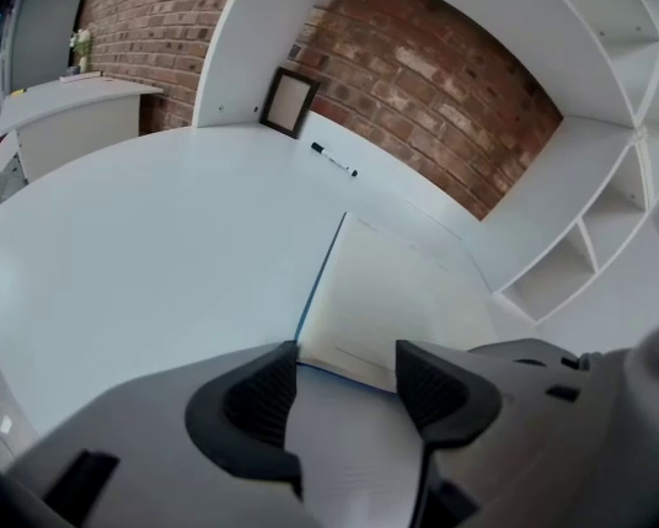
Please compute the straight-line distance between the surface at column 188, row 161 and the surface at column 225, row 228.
5.3 in
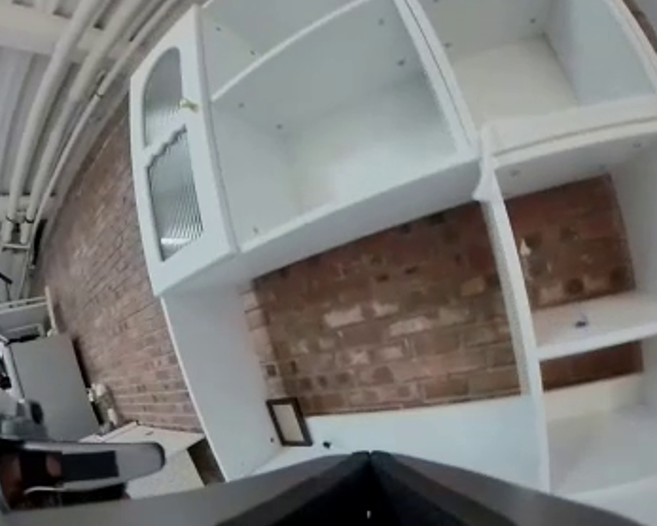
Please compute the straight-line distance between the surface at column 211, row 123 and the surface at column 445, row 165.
18.1 in
